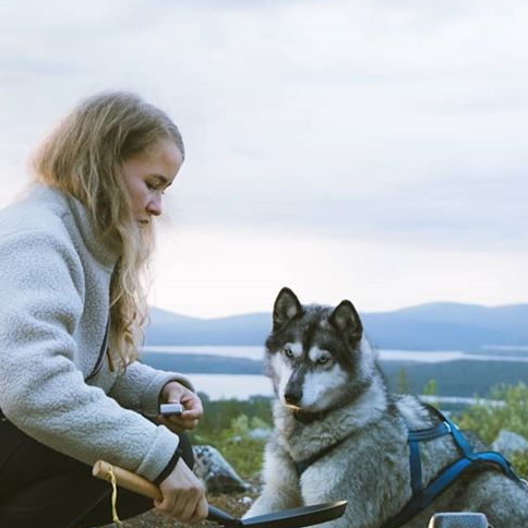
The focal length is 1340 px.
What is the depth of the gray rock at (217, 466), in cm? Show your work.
Edge pixels: (194, 445), (239, 494)
Physical size ≈ 26.8 cm
Size in the image = sqrt((239 - 194)^2 + (494 - 445)^2) = 67 px
Depth = focal length * physical size / size in the image = 1340 * 26.8 / 67 = 536.0 cm
